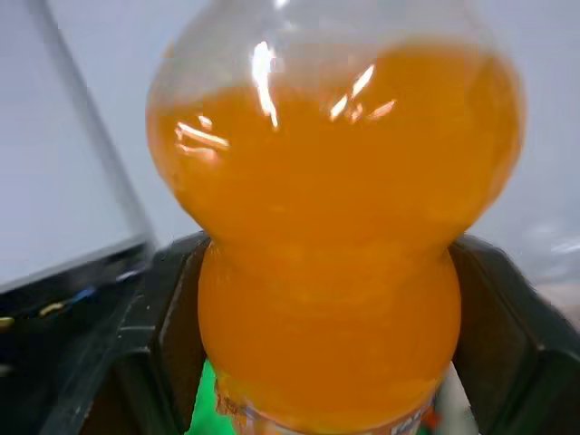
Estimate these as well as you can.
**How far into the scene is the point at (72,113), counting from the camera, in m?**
0.783 metres

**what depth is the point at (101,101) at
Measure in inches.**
30.0 inches

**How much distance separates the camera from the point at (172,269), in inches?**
2.7 inches

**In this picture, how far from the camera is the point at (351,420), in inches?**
2.7 inches

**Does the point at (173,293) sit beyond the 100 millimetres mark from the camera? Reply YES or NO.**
NO

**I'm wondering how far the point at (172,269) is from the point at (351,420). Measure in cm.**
4.5 centimetres

